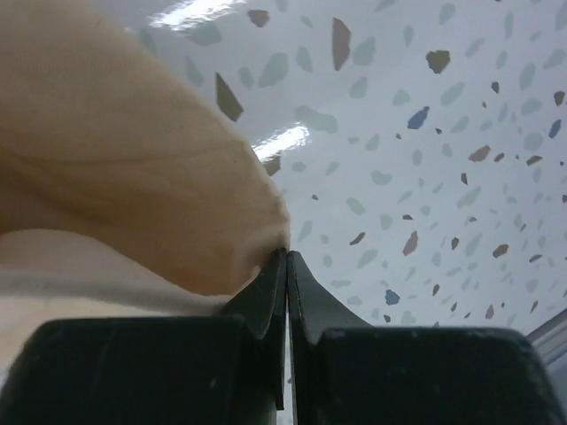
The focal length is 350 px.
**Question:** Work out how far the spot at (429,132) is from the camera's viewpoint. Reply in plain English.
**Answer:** 25 centimetres or so.

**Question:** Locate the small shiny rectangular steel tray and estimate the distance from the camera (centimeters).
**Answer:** The camera can't see the small shiny rectangular steel tray from here.

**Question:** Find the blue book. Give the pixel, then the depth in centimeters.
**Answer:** I don't see any blue book in this image.

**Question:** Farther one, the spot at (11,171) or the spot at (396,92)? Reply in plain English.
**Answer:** The spot at (396,92) is further away.

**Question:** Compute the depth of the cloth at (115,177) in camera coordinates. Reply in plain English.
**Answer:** Somewhere near 18 centimetres.

